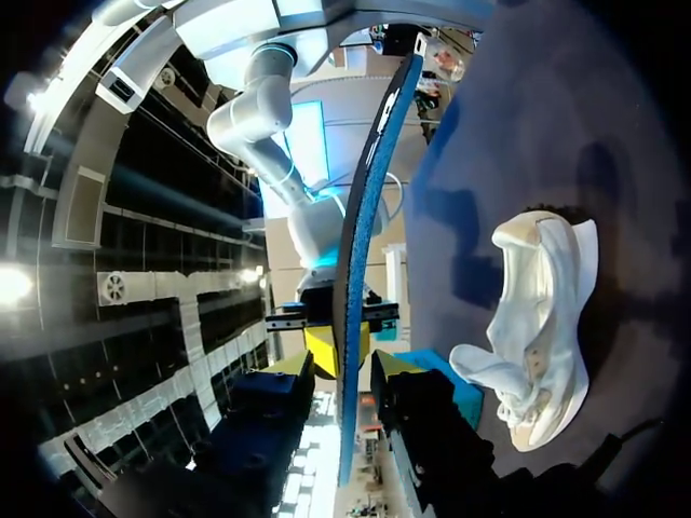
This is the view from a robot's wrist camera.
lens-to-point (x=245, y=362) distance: 578 cm
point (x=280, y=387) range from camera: 7 cm
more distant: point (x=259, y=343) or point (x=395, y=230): Point (x=259, y=343)
